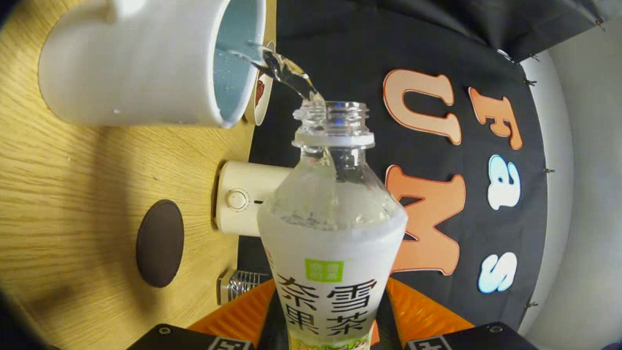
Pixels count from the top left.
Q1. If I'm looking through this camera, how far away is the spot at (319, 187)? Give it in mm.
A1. 88 mm, roughly.

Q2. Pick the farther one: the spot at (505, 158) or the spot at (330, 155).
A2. The farther one is the spot at (505, 158).

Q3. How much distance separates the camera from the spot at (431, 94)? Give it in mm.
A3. Close to 674 mm.

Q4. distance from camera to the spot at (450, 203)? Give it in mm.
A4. It's about 631 mm away.

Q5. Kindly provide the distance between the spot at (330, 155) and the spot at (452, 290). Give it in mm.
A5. Roughly 775 mm in a straight line.

